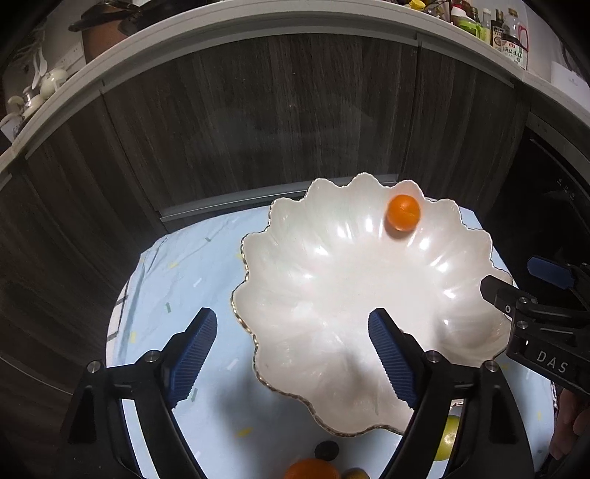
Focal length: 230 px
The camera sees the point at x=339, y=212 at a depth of 10.9 inches.
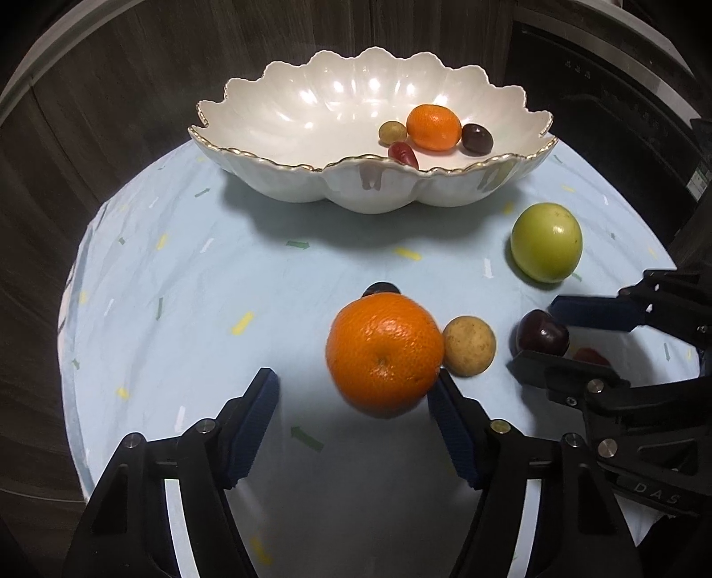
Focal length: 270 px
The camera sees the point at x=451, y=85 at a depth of 8.5 inches.
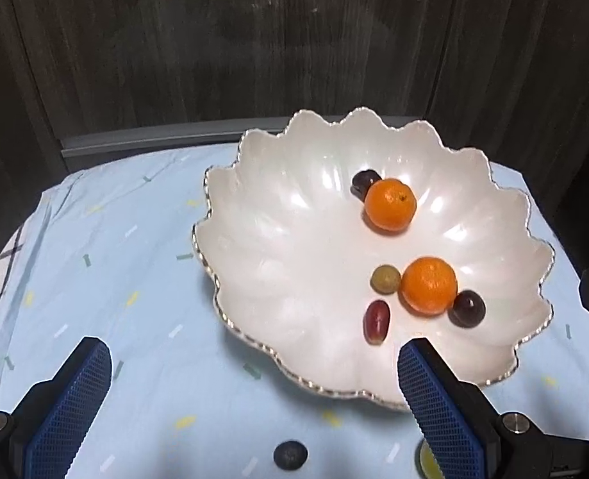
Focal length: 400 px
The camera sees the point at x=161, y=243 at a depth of 13.2 inches.
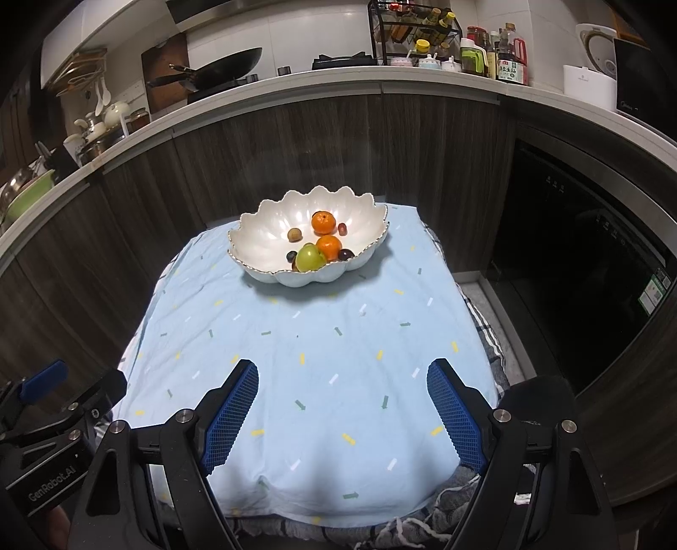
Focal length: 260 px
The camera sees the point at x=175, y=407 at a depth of 10.6 inches.
